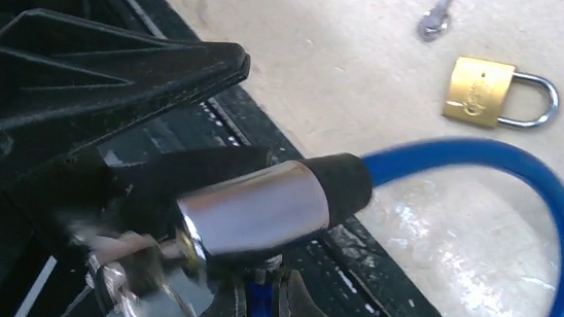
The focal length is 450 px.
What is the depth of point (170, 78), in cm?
13.9
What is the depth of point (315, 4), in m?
0.312
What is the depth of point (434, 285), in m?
0.297
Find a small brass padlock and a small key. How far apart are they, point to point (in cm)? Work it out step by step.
Small brass padlock: at (483, 77), depth ≈ 25.4 cm
Small key: at (434, 21), depth ≈ 27.0 cm
Offset in the image plane ≈ 4.4 cm
Depth offset = 27.0 − 25.4 = 1.6 cm
Total distance = √(offset in the image plane² + depth offset²) = √(4.4² + 1.6²) = 4.7 cm
